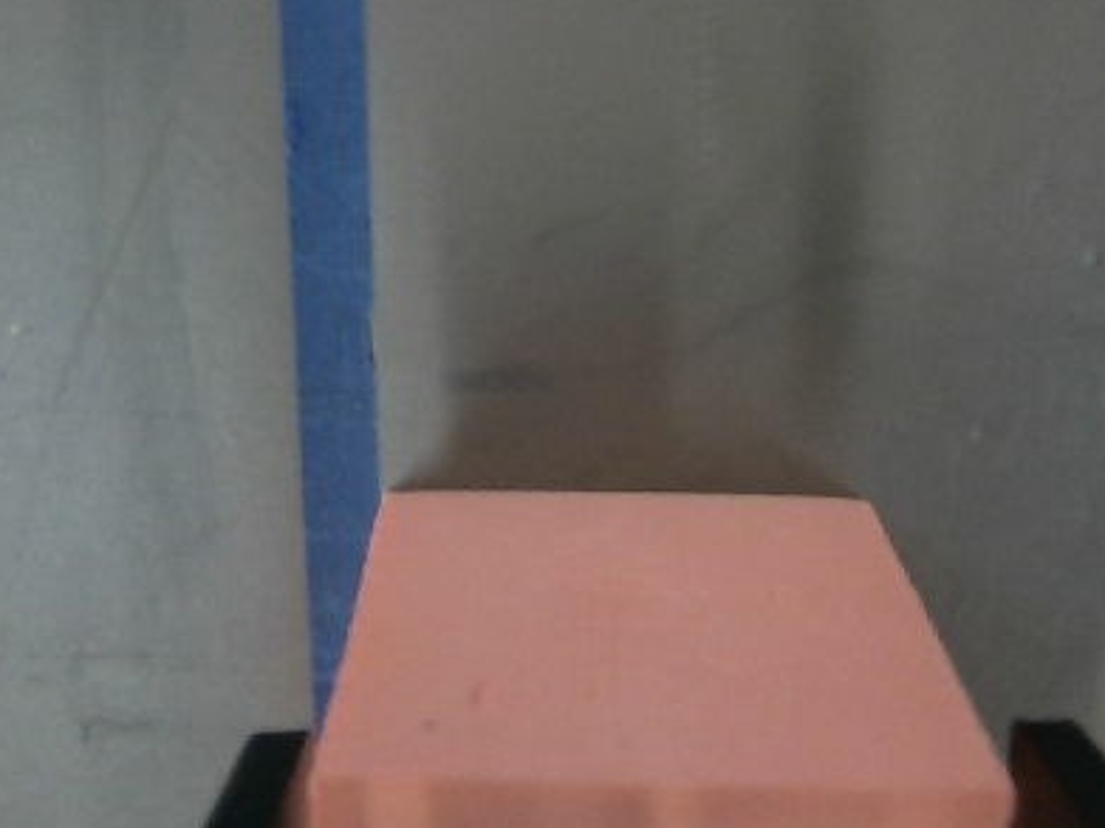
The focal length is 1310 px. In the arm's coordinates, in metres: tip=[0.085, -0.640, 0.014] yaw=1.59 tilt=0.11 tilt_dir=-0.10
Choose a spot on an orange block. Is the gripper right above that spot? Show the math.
Orange block: pixel (645, 733)
Going straight down, the gripper lands at: (650, 695)
Gap right in the picture ≈ -0.002 m
Gap up in the picture ≈ 0.028 m (measured parallel to the ground, though from here the point appears below the landing spot)
Picture right, in the arm's axes = (cos(yaw), sin(yaw)) = (cos(1.59), sin(1.59)) = (-0.019, 1.000)
Picture up, in the arm's axes = (-sin(yaw), cos(yaw)) = (-1.000, -0.019)
Move = gap right × picture right + gap up × picture up = -0.002 × (-0.019, 1.000) + 0.028 × (-1.000, -0.019) = (-0.028, -0.003) m
Target = tip + move = (0.085, -0.640) + (-0.028, -0.003) = (0.057, -0.643) m
Length of the move = √((-0.028)² + (-0.003)²) = 0.028 m
Lined up (within 0.02 m)? 0.028 ≥ 0.02, so no
